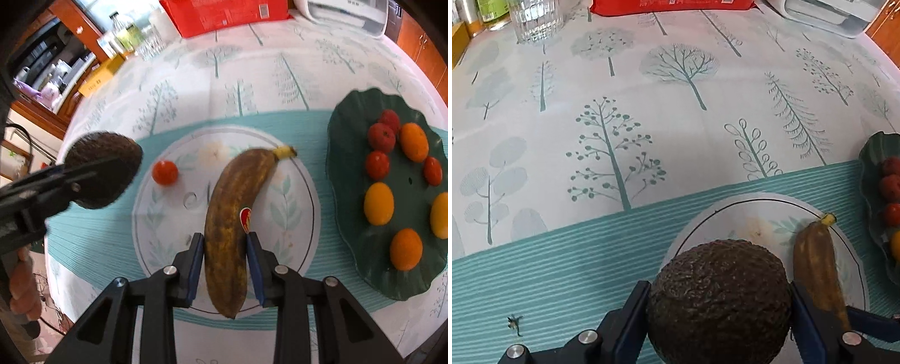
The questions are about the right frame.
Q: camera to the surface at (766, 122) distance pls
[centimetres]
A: 26.8 centimetres.
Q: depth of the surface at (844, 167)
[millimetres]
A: 256 millimetres.
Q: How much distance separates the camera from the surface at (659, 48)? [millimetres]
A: 309 millimetres.
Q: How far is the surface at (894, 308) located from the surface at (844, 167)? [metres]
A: 0.171 metres.
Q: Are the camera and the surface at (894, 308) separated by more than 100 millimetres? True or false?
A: True.
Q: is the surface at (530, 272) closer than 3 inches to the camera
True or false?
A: False.
